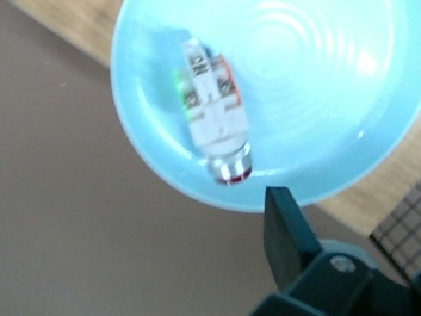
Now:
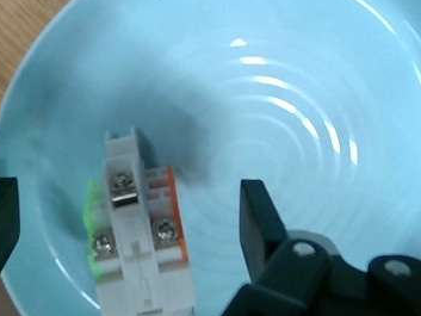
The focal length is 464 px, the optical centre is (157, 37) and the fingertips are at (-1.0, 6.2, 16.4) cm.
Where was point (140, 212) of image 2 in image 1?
[209, 76]
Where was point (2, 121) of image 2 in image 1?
[116, 44]
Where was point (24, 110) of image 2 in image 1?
[128, 36]
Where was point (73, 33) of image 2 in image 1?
out of view
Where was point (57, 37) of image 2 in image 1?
out of view
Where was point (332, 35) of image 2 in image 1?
out of view
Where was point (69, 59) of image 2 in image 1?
out of view
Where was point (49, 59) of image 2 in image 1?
out of view
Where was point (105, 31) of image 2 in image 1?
out of view
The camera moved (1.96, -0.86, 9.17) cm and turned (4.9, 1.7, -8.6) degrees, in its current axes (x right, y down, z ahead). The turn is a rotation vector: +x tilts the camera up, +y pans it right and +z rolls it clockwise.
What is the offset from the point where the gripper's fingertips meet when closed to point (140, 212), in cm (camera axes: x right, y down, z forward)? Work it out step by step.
Same point in image 1: (209, 76)
Lens distortion: small
With the camera's turn undone = (209, 76) rotated by (-4.9, -1.7, 8.6) degrees = (186, 122)
Shift in y = 122 - 212 = -90 px
Pixels from centre = 122 - 37 = 85 px
Depth = (focal length * move down - pixels from centre * move ahead) / shift = (464 * (-0.86) - 85 * 9.17) / (-90) = (-399.04 - 779.45) / (-90) = -1178.49 / (-90) = 13.1 cm
Right of the camera = (x - centre x) * depth / focal length = (140 - 157) * 13.1 / 464 = -0.5 cm
Down from the camera = (y - centre y) * depth / focal length = (212 - 37) * 13.1 / 464 = 4.9 cm
From the fingertips = (right, down, depth) - fingertips = (-0.5, 4.9, 13.1) - (-1.0, 6.2, 16.4) = (0.5, -1.3, -3.3) cm
Between the fingers? maybe
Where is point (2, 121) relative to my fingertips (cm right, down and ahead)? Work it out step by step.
Same point in image 1: (116, 44)
Lens distortion: small
With the camera's turn undone = (116, 44) rotated by (-4.9, -1.7, 8.6) degrees = (98, 76)
Shift in x = 98 - 2 = 96 px
Pixels from centre = 98 - 157 = -59 px
Depth = (focal length * move right - pixels from centre * move ahead) / shift = (464 * 1.96 - (-59) * 9.17) / 96 = (909.44 - (-541.03)) / 96 = 1450.47 / 96 = 15.1 cm
Right of the camera = (x - centre x) * depth / focal length = (2 - 157) * 15.1 / 464 = -5.0 cm
Down from the camera = (y - centre y) * depth / focal length = (121 - 37) * 15.1 / 464 = 2.7 cm
From the fingertips = (right, down, depth) - fingertips = (-5.0, 2.7, 15.1) - (-1.0, 6.2, 16.4) = (-4.0, -3.5, -1.3) cm
Between the fingers? no
